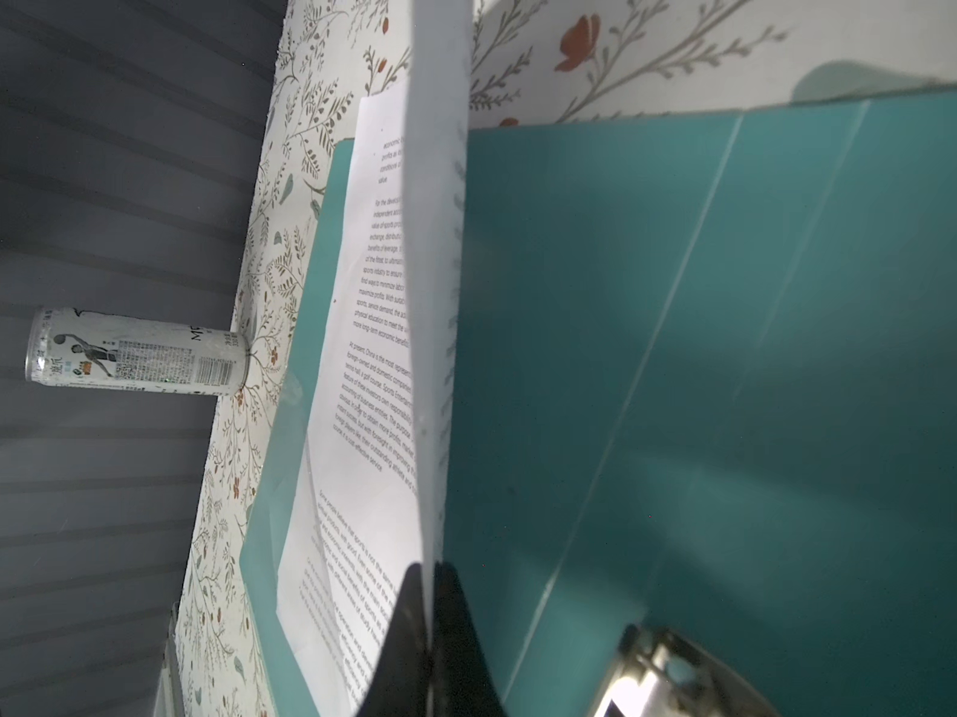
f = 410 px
By my estimate, the white drink can is 32.0cm from the camera.
The real-world width of the white drink can is close to 5.3cm.
